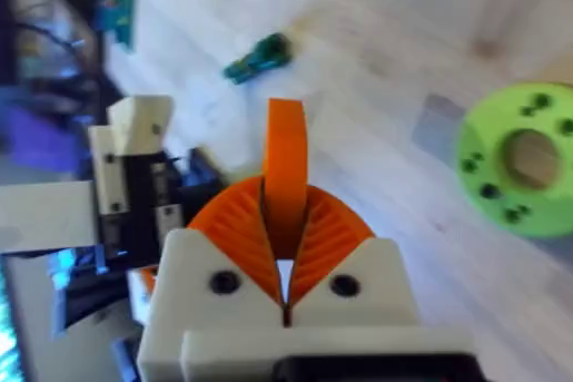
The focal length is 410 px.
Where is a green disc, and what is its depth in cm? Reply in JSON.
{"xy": [553, 109], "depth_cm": 21.8}
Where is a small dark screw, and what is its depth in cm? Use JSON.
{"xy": [345, 286], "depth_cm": 11.5}
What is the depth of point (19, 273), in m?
2.32
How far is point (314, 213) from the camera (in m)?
0.15
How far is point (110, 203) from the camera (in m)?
0.33
